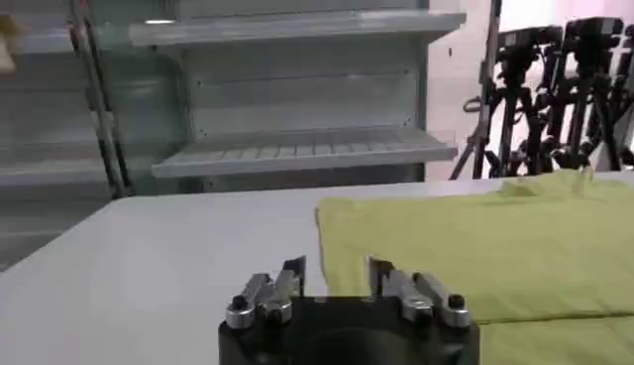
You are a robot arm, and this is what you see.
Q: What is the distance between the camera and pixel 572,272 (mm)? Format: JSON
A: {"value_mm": 287}
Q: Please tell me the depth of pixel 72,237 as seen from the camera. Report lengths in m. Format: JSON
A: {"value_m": 0.401}
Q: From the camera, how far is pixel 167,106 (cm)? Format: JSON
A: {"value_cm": 112.5}
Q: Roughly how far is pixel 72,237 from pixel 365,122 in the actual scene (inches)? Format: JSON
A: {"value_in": 42.1}
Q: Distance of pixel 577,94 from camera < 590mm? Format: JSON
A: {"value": false}
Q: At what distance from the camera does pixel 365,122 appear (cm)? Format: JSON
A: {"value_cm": 129.6}
